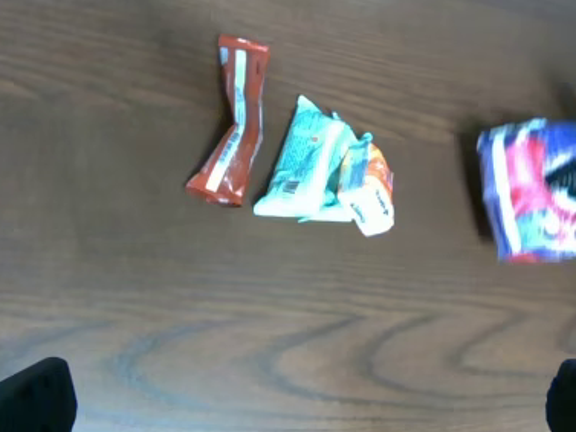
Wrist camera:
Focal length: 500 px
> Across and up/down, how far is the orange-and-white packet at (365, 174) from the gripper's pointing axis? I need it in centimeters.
Move 4.7 cm right and 8.9 cm down.
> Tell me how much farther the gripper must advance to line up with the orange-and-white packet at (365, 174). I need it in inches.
Still 13.1 in.
